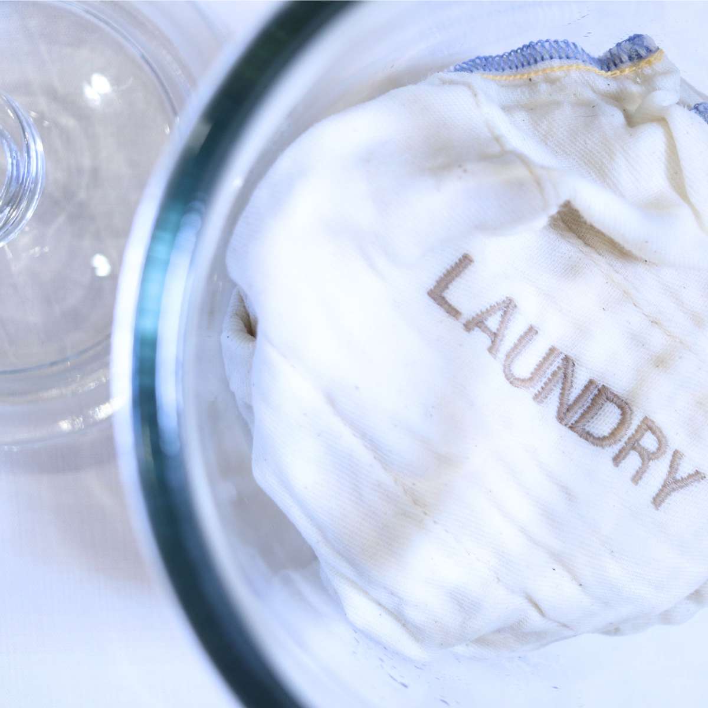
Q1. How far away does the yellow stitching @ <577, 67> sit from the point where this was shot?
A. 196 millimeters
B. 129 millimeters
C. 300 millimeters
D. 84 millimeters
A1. C

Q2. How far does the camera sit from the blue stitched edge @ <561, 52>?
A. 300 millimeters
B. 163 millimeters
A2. A

